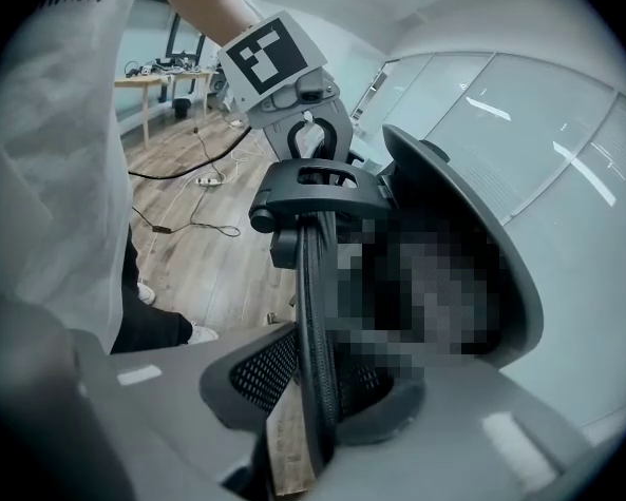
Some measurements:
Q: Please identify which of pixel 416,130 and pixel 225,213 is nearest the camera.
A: pixel 225,213
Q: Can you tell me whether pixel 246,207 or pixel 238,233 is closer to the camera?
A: pixel 238,233
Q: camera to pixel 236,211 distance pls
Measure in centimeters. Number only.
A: 137
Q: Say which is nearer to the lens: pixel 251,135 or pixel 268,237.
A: pixel 268,237
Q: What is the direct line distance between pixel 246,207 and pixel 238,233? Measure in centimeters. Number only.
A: 33
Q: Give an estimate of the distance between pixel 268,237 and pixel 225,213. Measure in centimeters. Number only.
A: 45
